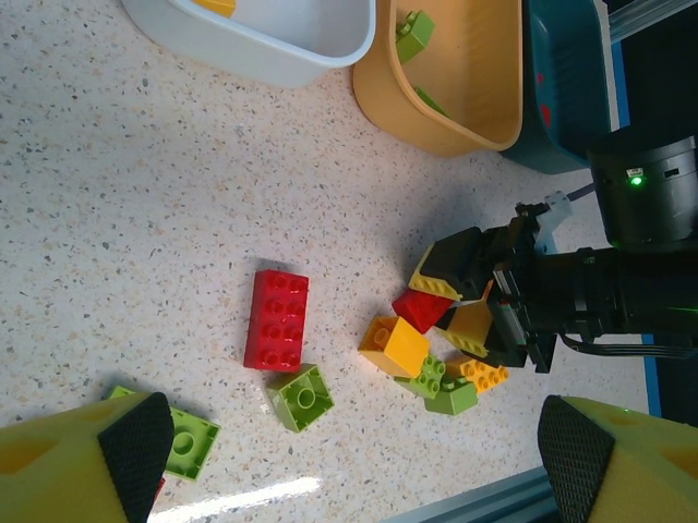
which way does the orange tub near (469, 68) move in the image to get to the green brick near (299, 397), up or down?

down

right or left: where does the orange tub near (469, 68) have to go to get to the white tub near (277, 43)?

left

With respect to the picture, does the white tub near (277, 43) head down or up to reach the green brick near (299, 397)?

down

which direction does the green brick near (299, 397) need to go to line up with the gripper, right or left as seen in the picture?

right

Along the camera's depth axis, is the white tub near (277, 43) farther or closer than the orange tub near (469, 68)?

closer

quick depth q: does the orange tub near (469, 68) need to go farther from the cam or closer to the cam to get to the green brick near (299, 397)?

closer

